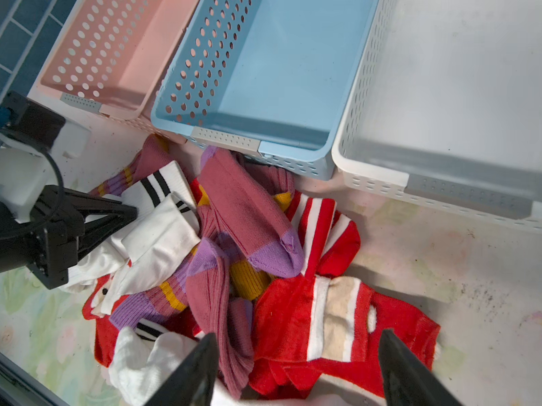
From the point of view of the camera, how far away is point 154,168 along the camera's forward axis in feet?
1.102

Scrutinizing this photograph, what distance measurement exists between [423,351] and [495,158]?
19.9 cm

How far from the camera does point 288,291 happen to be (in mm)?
232

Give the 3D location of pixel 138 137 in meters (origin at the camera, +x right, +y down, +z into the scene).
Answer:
(-0.213, -0.098, 0.396)

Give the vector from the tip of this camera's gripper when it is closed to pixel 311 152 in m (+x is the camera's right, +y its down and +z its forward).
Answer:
(0.027, -0.094, 0.105)

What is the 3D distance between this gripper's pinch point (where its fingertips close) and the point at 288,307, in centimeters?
14.5

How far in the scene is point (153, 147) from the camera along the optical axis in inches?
13.42

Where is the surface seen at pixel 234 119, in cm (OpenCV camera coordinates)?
(-5.1, -11.2, 34.0)

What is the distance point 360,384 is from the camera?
8.12 inches

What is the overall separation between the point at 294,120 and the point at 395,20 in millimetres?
182

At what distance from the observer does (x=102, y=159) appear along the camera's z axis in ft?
1.347

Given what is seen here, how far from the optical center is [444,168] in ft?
0.771

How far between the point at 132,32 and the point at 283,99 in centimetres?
31.3

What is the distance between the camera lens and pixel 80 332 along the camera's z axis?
1.117 ft

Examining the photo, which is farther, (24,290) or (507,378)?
(24,290)

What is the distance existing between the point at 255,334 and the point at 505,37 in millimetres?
419

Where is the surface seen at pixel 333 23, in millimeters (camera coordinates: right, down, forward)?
(91, -240, 328)

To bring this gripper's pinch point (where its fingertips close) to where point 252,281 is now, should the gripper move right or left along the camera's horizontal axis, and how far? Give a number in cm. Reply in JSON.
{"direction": "left", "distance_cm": 2.8}

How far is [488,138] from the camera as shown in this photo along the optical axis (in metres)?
0.227

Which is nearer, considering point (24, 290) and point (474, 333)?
point (474, 333)

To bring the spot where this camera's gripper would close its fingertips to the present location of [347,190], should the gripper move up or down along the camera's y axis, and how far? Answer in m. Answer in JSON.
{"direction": "up", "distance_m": 0.067}

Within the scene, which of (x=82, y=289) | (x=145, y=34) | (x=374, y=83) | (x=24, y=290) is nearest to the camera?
(x=374, y=83)

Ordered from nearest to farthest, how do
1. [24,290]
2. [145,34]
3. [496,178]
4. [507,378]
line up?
[507,378]
[496,178]
[24,290]
[145,34]

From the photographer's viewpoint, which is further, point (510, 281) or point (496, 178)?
point (496, 178)

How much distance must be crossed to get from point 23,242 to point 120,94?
0.964 feet

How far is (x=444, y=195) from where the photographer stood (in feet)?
0.530

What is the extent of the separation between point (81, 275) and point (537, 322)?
504mm
